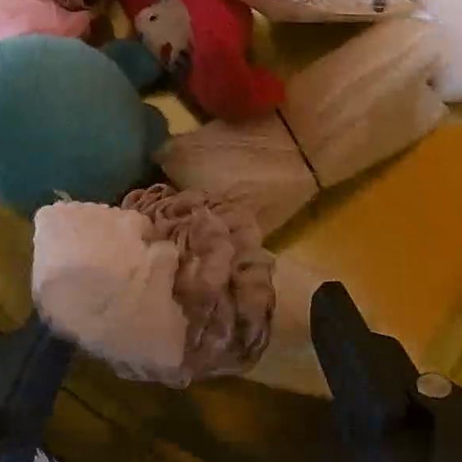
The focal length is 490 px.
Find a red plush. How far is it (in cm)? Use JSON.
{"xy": [196, 21], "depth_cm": 16.8}
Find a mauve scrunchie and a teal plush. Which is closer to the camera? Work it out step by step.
Mauve scrunchie: at (219, 280), depth ≈ 11.3 cm
Teal plush: at (47, 123), depth ≈ 13.9 cm
Comparison: 11.3 < 13.9
Closer to the camera: mauve scrunchie
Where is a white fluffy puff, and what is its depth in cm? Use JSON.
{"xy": [110, 288], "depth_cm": 10.3}
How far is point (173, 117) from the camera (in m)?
0.190
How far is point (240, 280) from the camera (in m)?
0.117
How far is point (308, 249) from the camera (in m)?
0.163
